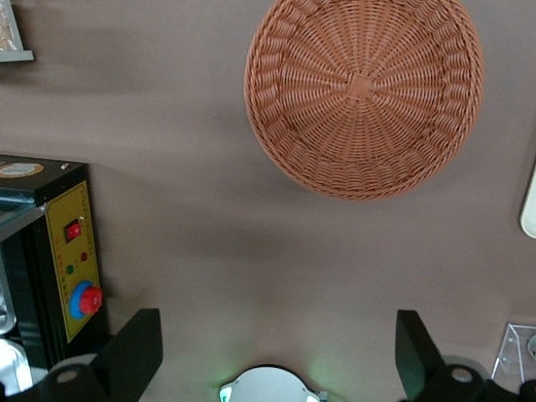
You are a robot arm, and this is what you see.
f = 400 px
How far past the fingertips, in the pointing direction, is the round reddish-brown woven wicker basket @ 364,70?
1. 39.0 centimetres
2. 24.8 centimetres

1. 39.0 centimetres

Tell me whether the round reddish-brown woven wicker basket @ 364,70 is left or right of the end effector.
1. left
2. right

2. right

